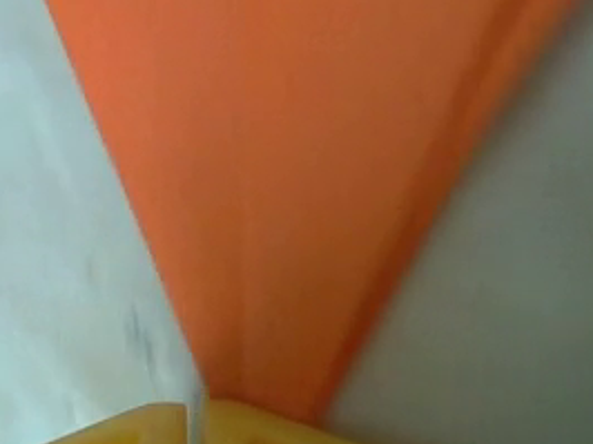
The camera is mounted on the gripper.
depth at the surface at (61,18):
8.3 cm
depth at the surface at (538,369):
7.5 cm
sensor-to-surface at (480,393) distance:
7.8 cm
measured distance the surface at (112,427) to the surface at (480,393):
3.3 cm
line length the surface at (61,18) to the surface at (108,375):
4.1 cm
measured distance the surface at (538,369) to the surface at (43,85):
5.3 cm
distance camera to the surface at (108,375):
9.9 cm
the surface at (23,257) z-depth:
9.9 cm
